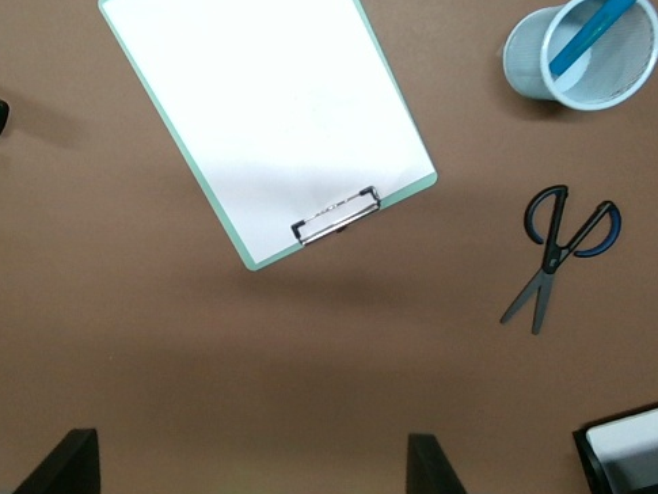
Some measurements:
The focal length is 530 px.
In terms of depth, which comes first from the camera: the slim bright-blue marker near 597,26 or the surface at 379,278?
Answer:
the slim bright-blue marker near 597,26
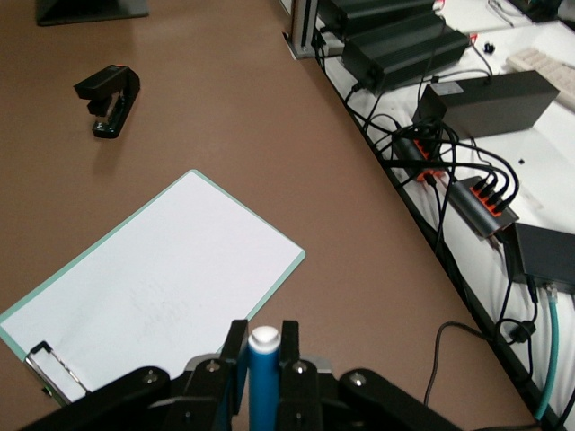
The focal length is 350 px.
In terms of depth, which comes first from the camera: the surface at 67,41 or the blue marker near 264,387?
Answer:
the blue marker near 264,387
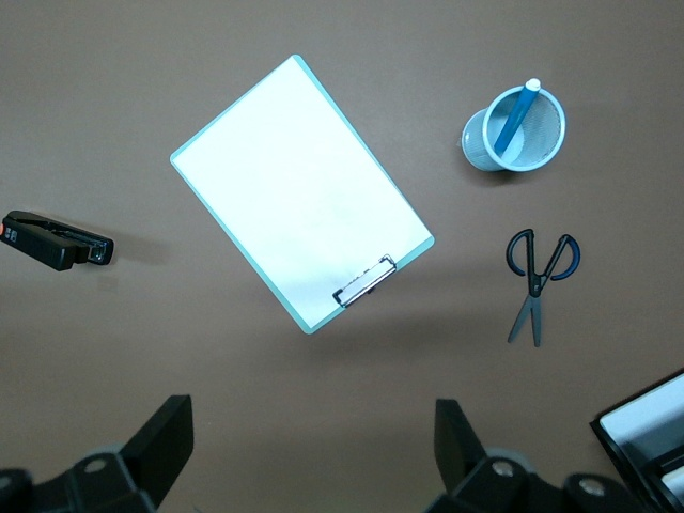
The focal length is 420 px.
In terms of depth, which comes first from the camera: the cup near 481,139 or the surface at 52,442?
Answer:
the cup near 481,139
